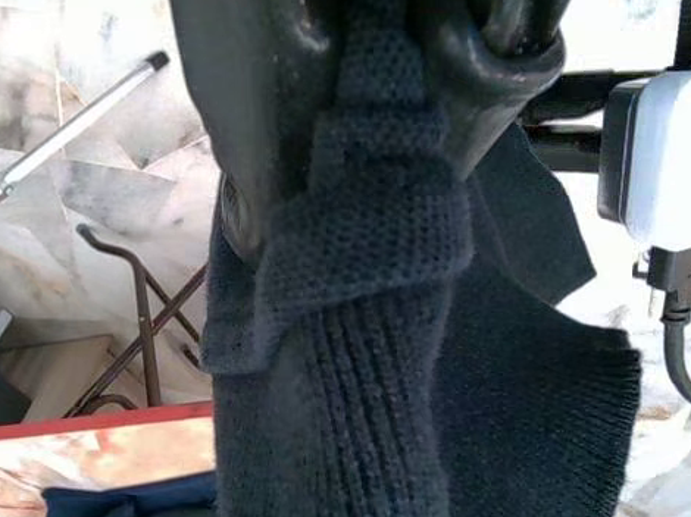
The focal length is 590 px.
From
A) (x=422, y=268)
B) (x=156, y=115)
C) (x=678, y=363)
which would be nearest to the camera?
(x=422, y=268)

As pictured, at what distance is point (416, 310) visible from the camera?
2.47 inches

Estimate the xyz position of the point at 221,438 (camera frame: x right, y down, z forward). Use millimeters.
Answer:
(-18, 26, 82)

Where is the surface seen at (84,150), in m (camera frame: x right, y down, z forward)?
(-0.520, -0.214, 1.170)

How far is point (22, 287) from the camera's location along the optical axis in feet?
4.875

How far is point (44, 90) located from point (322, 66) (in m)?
1.198

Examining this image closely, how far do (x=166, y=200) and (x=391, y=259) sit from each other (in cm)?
123.0

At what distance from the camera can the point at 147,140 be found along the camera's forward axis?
1.134 metres

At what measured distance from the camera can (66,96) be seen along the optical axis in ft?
3.592

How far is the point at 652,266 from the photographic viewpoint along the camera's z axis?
0.617 feet

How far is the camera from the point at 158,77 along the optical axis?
104.4 cm

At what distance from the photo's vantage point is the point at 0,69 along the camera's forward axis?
42.41 inches

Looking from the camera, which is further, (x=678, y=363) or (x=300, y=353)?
(x=678, y=363)

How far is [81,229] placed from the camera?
1.287 meters

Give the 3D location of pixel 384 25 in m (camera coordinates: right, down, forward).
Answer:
(0.004, -0.027, 0.070)

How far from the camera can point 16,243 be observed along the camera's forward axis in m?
1.378

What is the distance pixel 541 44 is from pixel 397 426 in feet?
0.157

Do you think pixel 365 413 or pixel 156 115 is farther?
pixel 156 115

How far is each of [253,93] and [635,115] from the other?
13.3cm

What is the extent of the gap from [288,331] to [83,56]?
3.708 ft

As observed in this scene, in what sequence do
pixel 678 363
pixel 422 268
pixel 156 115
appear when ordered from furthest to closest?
pixel 156 115
pixel 678 363
pixel 422 268

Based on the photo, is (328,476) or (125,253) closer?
(328,476)
